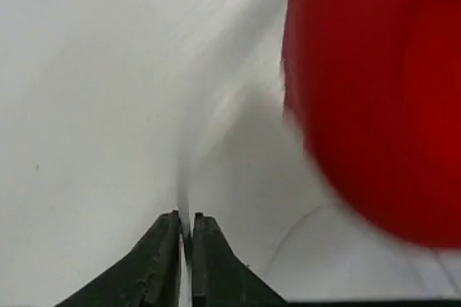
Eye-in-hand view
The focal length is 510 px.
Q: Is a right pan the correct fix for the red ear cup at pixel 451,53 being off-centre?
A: yes
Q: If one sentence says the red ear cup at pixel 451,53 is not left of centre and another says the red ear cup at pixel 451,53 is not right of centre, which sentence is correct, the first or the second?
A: the first
